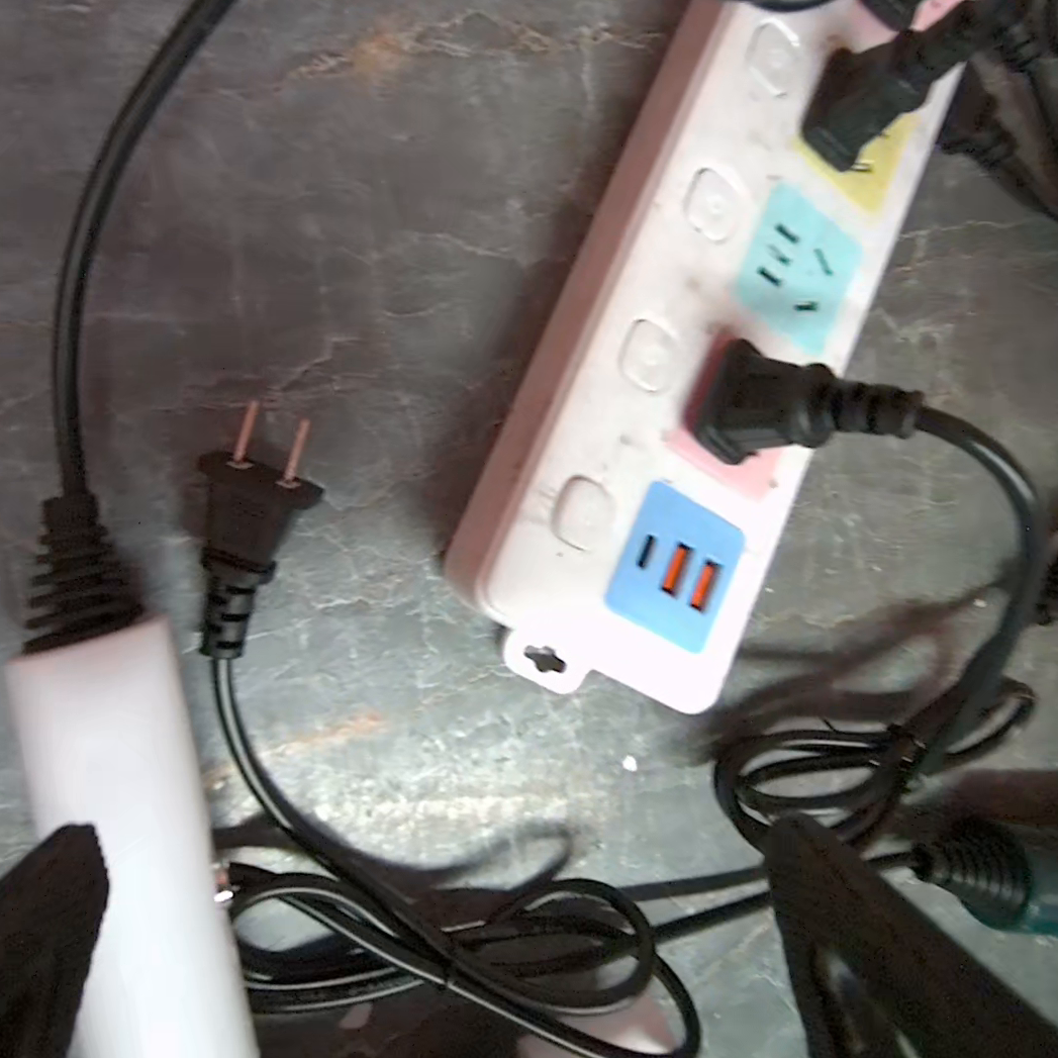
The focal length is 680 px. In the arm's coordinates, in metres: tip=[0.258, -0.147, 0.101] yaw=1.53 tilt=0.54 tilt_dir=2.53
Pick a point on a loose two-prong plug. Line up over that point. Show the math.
Loose two-prong plug: at (253, 505)
Spot straight below the gripper: (330, 662)
Gap right in the picture ≈ -0.020 m
Gap up in the picture ≈ 0.041 m
Picture right, in the arm's axes = (cos(yaw), sin(yaw)) = (cos(1.53), sin(1.53)) = (0.041, 0.999)
Picture up, in the arm's axes = (-sin(yaw), cos(yaw)) = (-0.999, 0.041)
Move = gap right × picture right + gap up × picture up = -0.020 × (0.041, 0.999) + 0.041 × (-0.999, 0.041) = (-0.042, -0.018) m
Goal = tip + move = (0.258, -0.147) + (-0.042, -0.018) = (0.216, -0.165) m
Distance to move = √((-0.042)² + (-0.018)²) = 0.046 m
Already lined up (within 0.02 m)? 0.046 ≥ 0.02, so no
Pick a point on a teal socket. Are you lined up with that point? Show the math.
Teal socket: at (798, 271)
Spot straight below the gripper: (330, 662)
Gap right in the picture ≈ 0.124 m
Gap up in the picture ≈ 0.098 m
Picture right, in the arm's axes = (cos(yaw), sin(yaw)) = (cos(1.53), sin(1.53)) = (0.041, 0.999)
Picture up, in the arm's axes = (-sin(yaw), cos(yaw)) = (-0.999, 0.041)
Move = gap right × picture right + gap up × picture up = 0.124 × (0.041, 0.999) + 0.098 × (-0.999, 0.041) = (-0.093, 0.128) m
Goal = tip + move = (0.258, -0.147) + (-0.093, 0.128) = (0.165, -0.019) m
Distance to move = √((-0.093)² + 0.128²) = 0.158 m
Lined up (within 0.02 m)? 0.158 ≥ 0.02, so no
